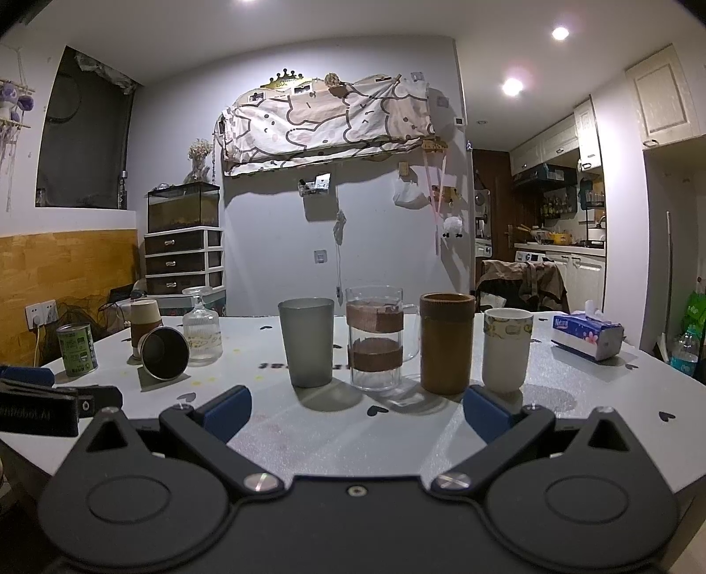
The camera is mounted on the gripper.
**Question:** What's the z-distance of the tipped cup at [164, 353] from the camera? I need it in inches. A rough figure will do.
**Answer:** 18 in

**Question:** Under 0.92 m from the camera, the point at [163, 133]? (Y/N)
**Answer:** N

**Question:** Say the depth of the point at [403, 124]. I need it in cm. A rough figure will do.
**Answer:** 123 cm

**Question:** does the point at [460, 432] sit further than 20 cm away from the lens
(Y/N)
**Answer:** Y

